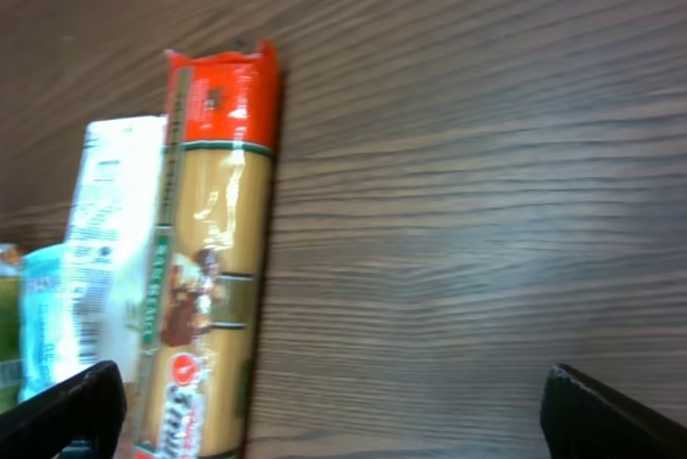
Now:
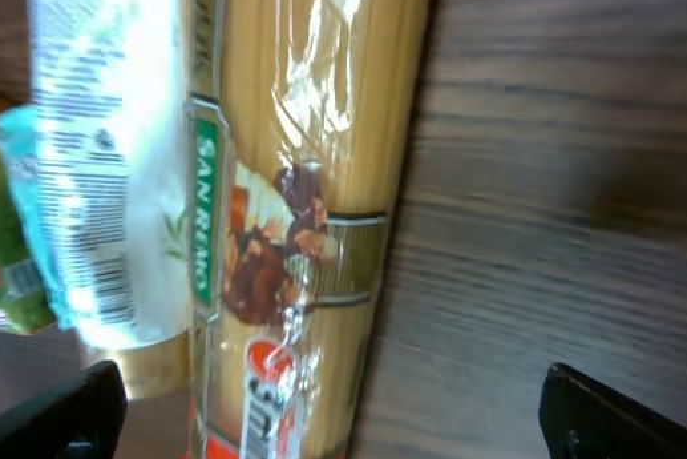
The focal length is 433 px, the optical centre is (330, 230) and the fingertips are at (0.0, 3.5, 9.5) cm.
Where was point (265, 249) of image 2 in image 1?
[187, 296]
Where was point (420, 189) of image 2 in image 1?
[274, 270]
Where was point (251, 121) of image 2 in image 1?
[187, 231]
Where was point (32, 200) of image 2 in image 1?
[38, 304]
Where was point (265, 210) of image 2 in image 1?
[189, 274]
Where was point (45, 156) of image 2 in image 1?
[68, 259]
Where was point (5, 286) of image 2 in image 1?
out of view
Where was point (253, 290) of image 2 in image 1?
[177, 322]
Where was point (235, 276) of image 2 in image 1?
[168, 317]
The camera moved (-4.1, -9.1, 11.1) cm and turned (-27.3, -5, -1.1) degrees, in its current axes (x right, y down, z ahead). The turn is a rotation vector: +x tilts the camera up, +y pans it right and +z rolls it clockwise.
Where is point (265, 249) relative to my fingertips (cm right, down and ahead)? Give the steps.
In image 1: (187, 296)
Lens distortion: small
Without the rotation = (187, 296) rotated by (27.3, 5, 1.1) degrees = (224, 82)
Parallax in y = 82 - 249 = -167 px
Pixels from centre = 82 - 230 = -148 px
Depth = (focal length · move down - pixels from centre · move ahead) / parallax = (433 · (-9.1) - (-148) · 11.1) / (-167) = (-3940.3 - (-1642.8)) / (-167) = -2297.5 / (-167) = 13.8 cm
Right of the camera = (x - centre x) · depth / focal length = (265 - 330) · 13.8 / 433 = -2.1 cm
Down from the camera = (y - centre y) · depth / focal length = (249 - 230) · 13.8 / 433 = 0.6 cm
Offset = (right, down, depth) - fingertips = (-2.1, 0.6, 13.8) - (0.0, 3.5, 9.5) = (-2.1, -2.9, 4.3) cm
Is that point where the fingertips would close? no
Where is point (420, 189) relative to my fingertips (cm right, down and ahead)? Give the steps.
In image 1: (274, 270)
Lens distortion: small
Without the rotation = (274, 270) rotated by (27.3, 5, 1.1) degrees = (311, 54)
Parallax in y = 54 - 189 = -135 px
Pixels from centre = 54 - 230 = -176 px
Depth = (focal length · move down - pixels from centre · move ahead) / parallax = (433 · (-9.1) - (-176) · 11.1) / (-135) = (-3940.3 - (-1953.6)) / (-135) = -1986.7 / (-135) = 14.7 cm
Right of the camera = (x - centre x) · depth / focal length = (420 - 330) · 14.7 / 433 = 3.1 cm
Down from the camera = (y - centre y) · depth / focal length = (189 - 230) · 14.7 / 433 = -1.4 cm
Offset = (right, down, depth) - fingertips = (3.1, -1.4, 14.7) - (0.0, 3.5, 9.5) = (3.1, -4.9, 5.2) cm
Is that point where the fingertips would close? no
